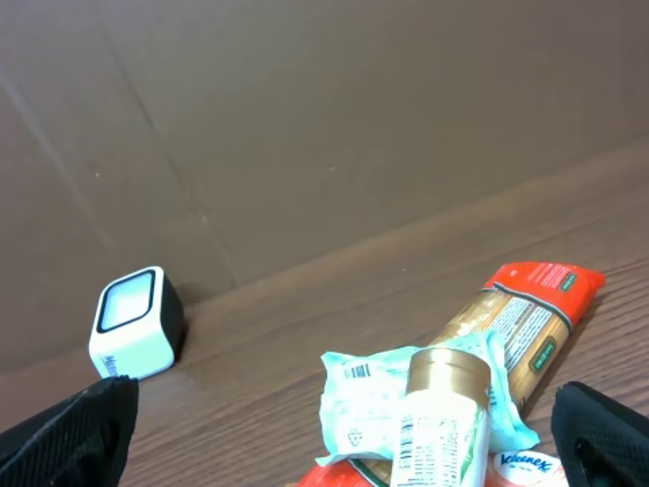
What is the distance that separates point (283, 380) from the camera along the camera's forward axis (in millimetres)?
424

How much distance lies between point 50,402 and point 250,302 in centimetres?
27.5

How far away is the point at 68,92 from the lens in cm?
55.7

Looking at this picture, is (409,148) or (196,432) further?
(409,148)

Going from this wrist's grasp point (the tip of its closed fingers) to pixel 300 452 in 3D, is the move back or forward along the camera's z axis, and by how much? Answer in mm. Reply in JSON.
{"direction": "forward", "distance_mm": 243}

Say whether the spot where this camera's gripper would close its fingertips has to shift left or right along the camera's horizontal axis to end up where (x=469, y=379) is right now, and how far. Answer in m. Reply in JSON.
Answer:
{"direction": "right", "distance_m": 0.074}

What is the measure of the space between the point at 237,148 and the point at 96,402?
21.07 inches

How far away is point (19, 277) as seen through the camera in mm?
659

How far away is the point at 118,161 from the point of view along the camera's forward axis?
593mm

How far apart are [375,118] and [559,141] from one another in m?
0.264

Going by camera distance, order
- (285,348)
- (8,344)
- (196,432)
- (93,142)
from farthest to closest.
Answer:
(8,344) > (93,142) > (285,348) > (196,432)

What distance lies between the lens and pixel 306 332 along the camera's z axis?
48.5 centimetres

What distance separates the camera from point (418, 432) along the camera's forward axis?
8.55 inches

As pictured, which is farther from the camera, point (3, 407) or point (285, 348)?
point (3, 407)

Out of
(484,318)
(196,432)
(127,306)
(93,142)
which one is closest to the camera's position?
(484,318)

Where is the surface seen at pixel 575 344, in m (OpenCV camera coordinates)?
(0.193, 0.077, 0.326)

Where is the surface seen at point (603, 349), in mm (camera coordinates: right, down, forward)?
(205, 78, 310)

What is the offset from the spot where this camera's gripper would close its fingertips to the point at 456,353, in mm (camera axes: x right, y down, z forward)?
(69, 26, 143)

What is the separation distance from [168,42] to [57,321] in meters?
0.451

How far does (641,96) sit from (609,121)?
2.01 inches

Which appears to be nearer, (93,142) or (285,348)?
(285,348)

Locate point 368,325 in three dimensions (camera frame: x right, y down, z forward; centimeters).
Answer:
(4.6, 8.4, 45.1)

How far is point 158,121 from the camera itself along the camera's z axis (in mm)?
573

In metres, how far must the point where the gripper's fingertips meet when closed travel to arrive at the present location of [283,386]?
0.339

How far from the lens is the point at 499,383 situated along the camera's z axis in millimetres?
252

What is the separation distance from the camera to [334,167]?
604 mm

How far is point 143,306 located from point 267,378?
0.641 ft
